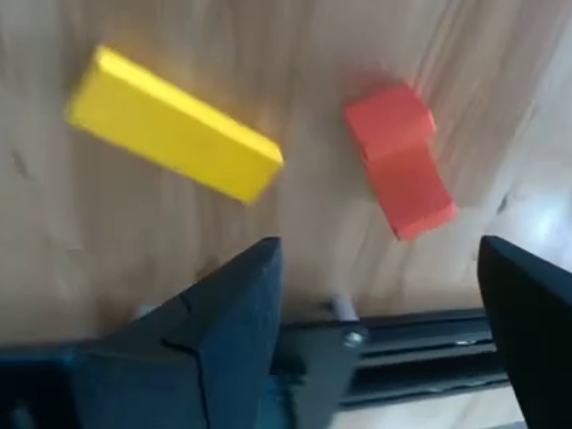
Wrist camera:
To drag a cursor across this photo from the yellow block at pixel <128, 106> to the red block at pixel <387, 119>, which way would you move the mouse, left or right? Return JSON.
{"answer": "right"}
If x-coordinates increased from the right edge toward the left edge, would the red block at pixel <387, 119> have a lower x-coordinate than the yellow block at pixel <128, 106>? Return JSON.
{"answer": "yes"}
